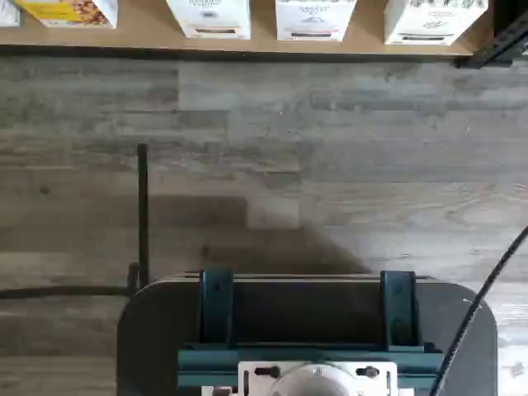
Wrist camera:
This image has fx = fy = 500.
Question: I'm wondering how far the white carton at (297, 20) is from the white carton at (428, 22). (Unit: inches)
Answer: It comes to 9.0 inches.

